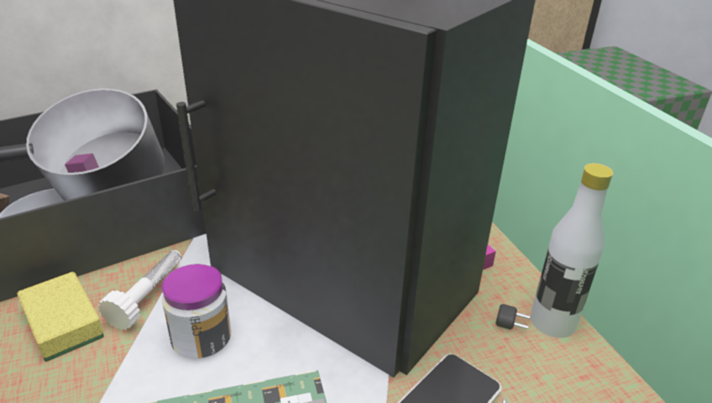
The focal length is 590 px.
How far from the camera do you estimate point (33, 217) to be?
0.739m

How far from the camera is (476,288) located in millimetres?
796

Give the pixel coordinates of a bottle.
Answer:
(573, 258)

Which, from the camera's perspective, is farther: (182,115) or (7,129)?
(7,129)

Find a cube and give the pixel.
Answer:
(81,163)

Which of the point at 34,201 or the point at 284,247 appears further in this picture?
the point at 34,201

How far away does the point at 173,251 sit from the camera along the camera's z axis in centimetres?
81.4

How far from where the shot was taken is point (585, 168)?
25.52 inches

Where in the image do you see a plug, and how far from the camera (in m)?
[509, 317], 0.748 m

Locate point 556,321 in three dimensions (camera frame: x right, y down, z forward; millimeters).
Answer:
(251, 151, 736)

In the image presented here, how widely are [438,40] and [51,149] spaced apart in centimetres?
68.4

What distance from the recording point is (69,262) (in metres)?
0.797

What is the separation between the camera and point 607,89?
89.6 centimetres

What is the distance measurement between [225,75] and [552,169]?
2.153 feet

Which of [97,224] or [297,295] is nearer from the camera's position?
[297,295]

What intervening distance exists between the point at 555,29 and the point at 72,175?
1.951m

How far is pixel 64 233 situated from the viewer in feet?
2.537

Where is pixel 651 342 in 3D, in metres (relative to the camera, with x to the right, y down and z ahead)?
(0.454, 0.218, 0.902)

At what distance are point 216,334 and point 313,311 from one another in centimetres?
11.9

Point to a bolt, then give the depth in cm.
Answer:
[125,305], 71.3 cm

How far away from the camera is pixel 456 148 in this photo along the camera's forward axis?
0.563m
